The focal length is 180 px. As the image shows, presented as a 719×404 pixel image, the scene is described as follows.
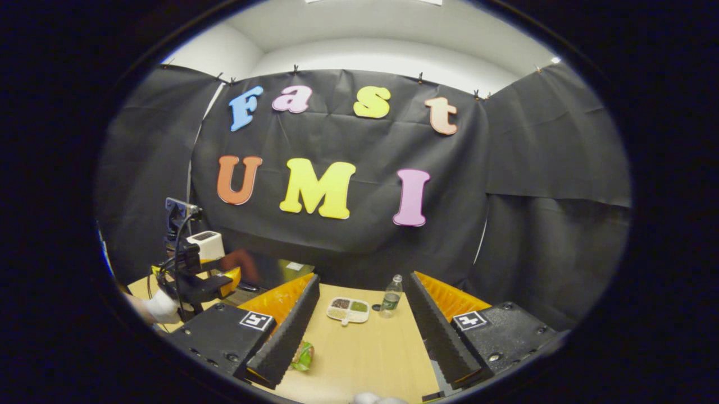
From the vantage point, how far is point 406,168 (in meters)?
0.810

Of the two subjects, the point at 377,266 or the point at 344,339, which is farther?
the point at 377,266

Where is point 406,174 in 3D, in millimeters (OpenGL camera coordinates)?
(213, 162, -805)

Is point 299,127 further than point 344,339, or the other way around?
point 299,127

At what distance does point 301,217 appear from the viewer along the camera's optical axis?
2.673 feet

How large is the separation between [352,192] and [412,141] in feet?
1.328

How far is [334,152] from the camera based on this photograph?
2.637ft

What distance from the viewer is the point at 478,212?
80.4 cm

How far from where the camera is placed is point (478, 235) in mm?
805

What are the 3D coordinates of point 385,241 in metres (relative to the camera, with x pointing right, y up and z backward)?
(0.112, -0.191, -0.820)

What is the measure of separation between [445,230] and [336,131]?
0.769m

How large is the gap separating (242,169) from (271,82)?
25.53 inches

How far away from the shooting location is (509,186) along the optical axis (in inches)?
24.98

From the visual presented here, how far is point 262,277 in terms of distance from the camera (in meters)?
0.444

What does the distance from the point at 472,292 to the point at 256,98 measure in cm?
175.1

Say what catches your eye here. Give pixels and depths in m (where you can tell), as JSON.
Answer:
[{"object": "plastic bottle", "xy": [391, 297], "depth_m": 0.545}, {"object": "oven", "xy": [264, 269], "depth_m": 0.498}, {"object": "green food packet", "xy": [303, 357]}]

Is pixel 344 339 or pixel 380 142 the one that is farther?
pixel 380 142

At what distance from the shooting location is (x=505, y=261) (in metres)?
0.581
